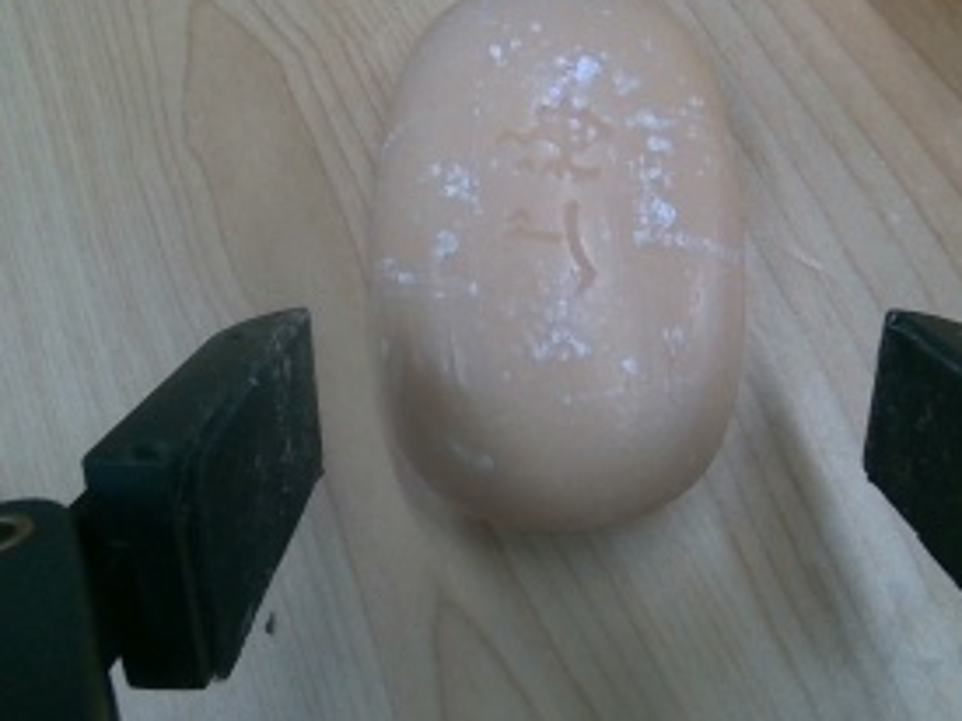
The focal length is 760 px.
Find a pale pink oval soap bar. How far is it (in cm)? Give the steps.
Location: (557, 246)
Edge pixels: (372, 255), (743, 255)
Span in pixels = 743 − 372 = 371 px
Real span ≈ 5.5 cm
Depth = focal length × real span / span in pixels = 760 × 5.5 / 371 = 11.3 cm
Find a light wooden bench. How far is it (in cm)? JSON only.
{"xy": [5, 159], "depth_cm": 14.9}
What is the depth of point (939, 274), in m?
0.13
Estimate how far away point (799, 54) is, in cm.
14.4
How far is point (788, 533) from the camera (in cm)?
12.1
